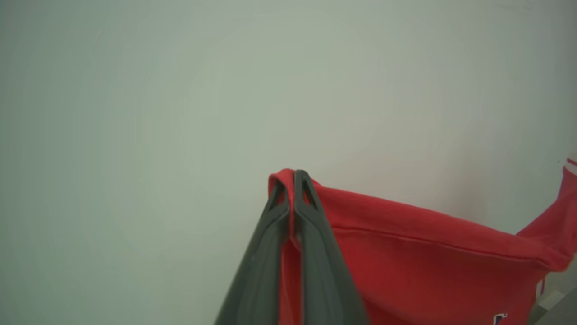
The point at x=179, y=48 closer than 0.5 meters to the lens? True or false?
true
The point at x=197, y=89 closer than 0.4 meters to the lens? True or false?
true
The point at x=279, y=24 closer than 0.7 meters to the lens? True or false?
true
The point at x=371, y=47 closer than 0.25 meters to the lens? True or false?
false
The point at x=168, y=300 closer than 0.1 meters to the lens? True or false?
false
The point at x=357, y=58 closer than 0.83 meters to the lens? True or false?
true
